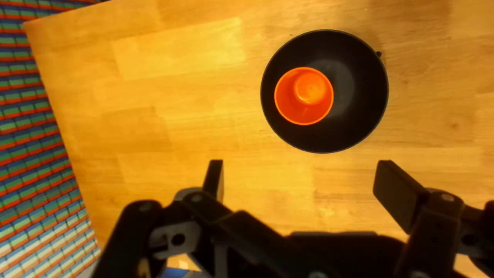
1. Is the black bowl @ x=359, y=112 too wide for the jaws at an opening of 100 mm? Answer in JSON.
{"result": true}
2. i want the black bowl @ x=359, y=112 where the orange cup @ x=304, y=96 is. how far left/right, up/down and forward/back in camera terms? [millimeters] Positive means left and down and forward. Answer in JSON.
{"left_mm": 77, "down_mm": -29, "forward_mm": 32}
